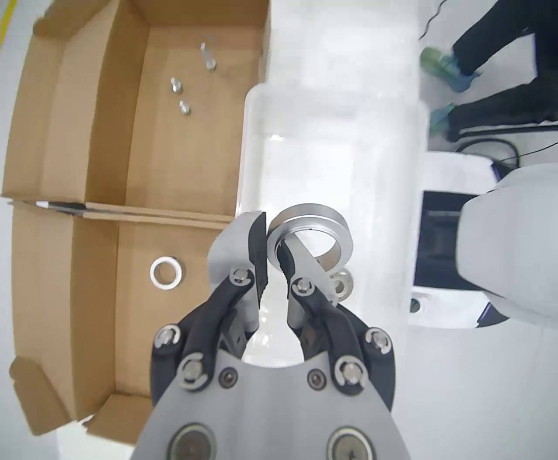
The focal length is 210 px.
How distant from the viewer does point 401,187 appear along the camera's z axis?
0.26 m

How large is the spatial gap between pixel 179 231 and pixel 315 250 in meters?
0.21

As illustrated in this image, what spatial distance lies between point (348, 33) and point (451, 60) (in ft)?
3.42

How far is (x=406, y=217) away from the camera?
0.23 metres

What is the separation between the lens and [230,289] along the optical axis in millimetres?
82

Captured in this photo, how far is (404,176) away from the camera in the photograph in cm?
24.9

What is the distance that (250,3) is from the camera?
0.28 metres

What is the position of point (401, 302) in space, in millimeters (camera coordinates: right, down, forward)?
(145, 79, 229)

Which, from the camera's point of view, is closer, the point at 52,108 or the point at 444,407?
the point at 52,108

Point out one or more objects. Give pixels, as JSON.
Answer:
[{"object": "wide silver metal ring", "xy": [308, 236]}]

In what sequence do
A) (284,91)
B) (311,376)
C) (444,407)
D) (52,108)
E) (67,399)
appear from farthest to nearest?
(444,407) → (52,108) → (67,399) → (284,91) → (311,376)

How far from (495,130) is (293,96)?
123.2 centimetres

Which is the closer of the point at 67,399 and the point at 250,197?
the point at 250,197

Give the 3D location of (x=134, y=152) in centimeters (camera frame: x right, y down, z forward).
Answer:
(-22.1, -12.9, 32.5)

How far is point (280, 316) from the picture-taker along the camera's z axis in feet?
1.03

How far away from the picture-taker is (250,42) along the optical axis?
31.2 cm

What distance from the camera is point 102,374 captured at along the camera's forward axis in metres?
0.31

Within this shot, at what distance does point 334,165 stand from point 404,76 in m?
0.18
